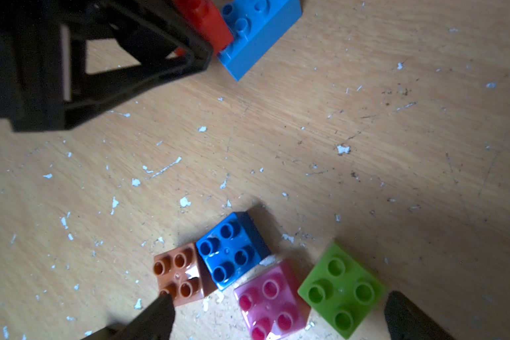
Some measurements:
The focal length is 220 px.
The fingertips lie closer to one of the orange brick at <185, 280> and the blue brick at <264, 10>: the orange brick.
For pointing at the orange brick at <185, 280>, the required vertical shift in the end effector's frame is down.
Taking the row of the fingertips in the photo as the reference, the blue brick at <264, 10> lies above it.
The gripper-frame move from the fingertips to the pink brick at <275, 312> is 0.0 cm right, 2.4 cm down and 1.4 cm forward.
